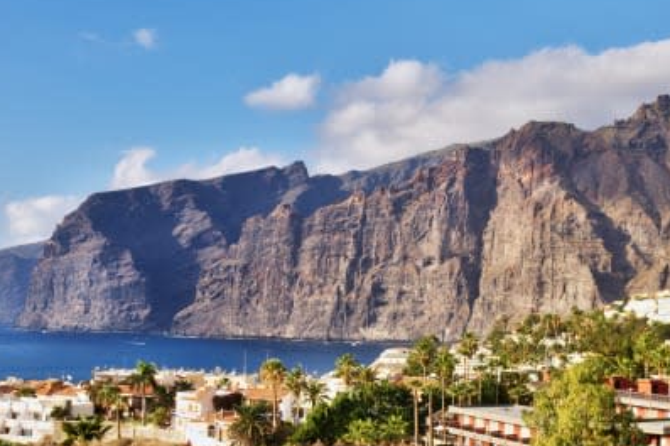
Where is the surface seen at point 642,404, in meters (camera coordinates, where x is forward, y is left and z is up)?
(68.82, -20.70, -12.26)

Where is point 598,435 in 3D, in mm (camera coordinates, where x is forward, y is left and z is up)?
(42719, -10983, -8853)

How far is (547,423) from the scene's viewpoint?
4624 cm

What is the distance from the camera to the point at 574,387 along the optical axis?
44.2 m

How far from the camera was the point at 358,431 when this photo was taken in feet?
260

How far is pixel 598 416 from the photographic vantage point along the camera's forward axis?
42630 millimetres

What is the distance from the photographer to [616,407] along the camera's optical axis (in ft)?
157

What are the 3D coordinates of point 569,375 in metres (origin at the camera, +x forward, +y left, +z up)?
(45.50, -10.40, -6.78)

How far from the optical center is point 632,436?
4494 centimetres

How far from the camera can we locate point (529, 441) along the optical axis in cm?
7835

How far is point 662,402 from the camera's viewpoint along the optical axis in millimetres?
67550

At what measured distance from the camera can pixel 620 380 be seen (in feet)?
248
